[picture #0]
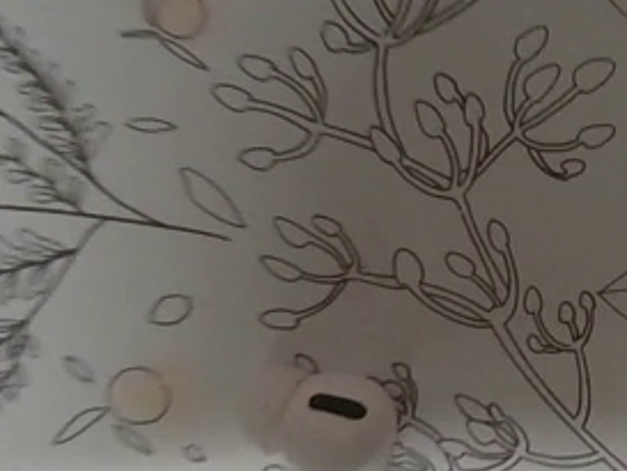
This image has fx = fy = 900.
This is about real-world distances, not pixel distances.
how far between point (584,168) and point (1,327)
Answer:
roughly 8.7 centimetres
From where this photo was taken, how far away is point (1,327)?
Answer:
roughly 13.5 centimetres
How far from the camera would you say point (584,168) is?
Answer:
roughly 12.5 centimetres
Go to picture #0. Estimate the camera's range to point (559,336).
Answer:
roughly 12.7 centimetres
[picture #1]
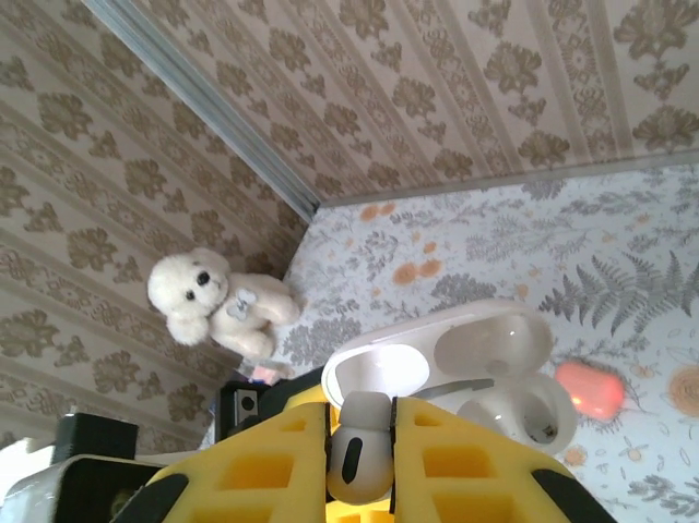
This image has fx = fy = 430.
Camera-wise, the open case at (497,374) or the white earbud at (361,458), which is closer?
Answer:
the white earbud
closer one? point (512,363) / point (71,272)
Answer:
point (512,363)
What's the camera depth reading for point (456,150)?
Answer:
roughly 66.3 centimetres
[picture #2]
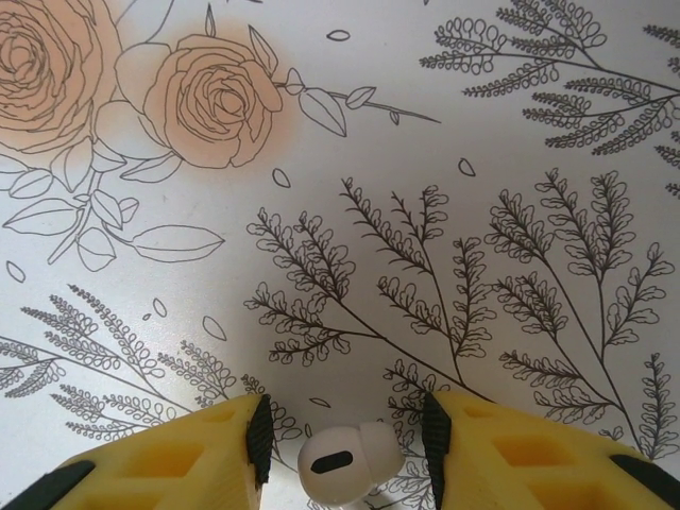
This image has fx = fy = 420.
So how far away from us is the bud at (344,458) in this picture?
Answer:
roughly 8.4 centimetres
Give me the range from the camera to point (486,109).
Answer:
roughly 8.1 centimetres
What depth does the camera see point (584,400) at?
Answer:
roughly 9.0 centimetres
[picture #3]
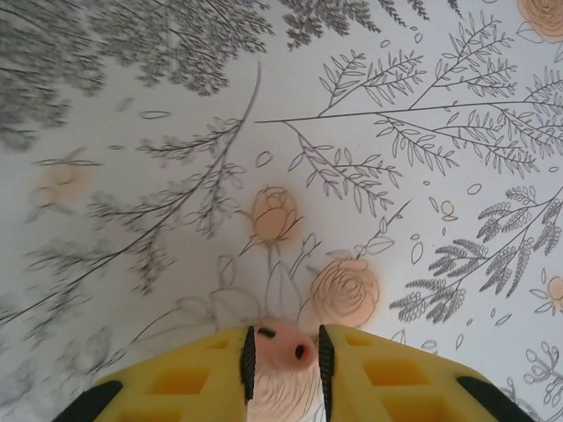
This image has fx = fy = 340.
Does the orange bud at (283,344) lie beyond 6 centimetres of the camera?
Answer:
yes
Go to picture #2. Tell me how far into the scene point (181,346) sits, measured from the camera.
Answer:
roughly 9.5 centimetres
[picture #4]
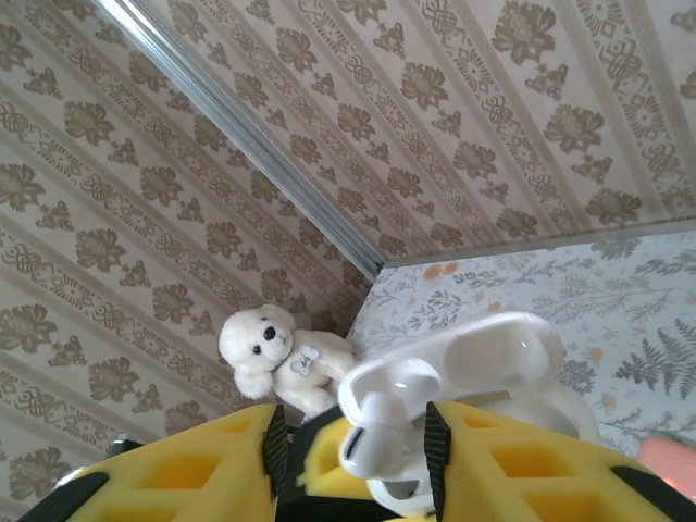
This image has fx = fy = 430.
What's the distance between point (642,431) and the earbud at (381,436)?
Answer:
roughly 41.5 centimetres
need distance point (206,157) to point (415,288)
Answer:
roughly 44.6 centimetres
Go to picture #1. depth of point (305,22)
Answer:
roughly 56.5 centimetres
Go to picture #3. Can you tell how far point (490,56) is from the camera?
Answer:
roughly 15.4 centimetres
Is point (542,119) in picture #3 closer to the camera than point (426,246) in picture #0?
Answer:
no
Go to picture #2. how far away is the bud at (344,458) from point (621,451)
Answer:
roughly 4.9 centimetres
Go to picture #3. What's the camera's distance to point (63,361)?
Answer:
roughly 10.1 centimetres
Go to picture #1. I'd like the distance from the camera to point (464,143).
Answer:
roughly 64.3 centimetres
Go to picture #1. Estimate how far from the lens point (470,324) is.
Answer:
roughly 10.7 centimetres
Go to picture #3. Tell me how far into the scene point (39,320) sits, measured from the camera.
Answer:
roughly 10.0 centimetres
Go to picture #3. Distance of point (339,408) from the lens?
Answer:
roughly 7.5 centimetres
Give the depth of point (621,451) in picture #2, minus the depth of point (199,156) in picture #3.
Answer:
-5.2 centimetres
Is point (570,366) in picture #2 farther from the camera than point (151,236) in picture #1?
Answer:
no
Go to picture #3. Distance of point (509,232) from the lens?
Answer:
roughly 14.9 centimetres
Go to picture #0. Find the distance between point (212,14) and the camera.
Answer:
roughly 12.9 centimetres
